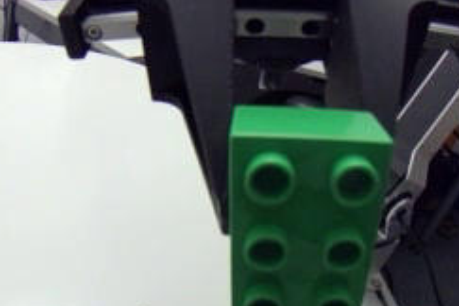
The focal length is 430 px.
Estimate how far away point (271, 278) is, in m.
0.091
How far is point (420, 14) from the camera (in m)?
0.119
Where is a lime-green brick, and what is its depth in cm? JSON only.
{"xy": [310, 153], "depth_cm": 7.7}
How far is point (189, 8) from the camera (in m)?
0.110
